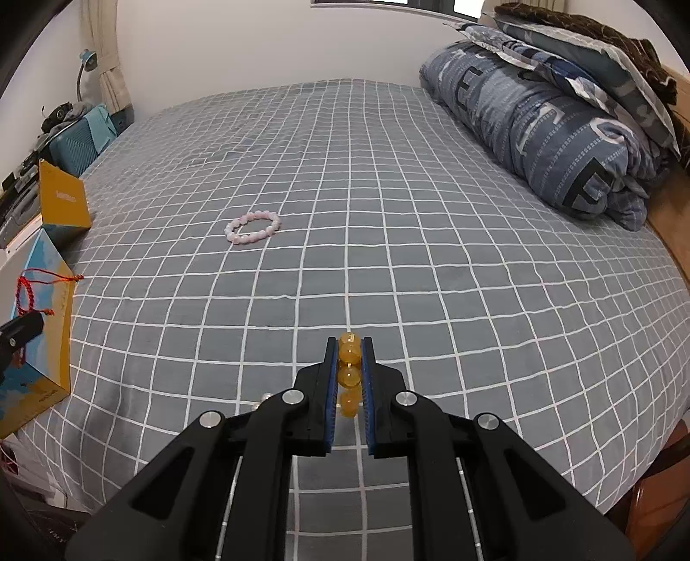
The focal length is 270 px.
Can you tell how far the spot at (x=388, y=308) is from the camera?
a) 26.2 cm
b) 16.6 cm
a

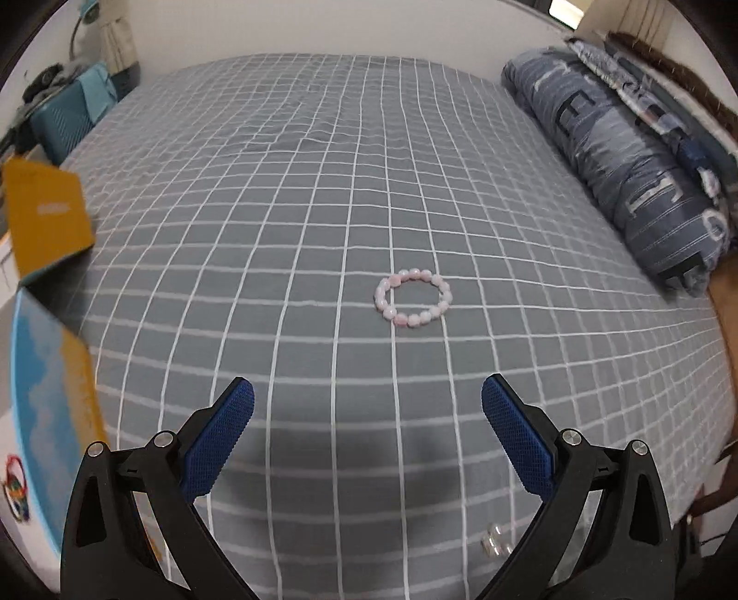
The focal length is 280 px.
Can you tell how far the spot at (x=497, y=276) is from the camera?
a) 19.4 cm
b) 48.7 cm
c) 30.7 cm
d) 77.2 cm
c

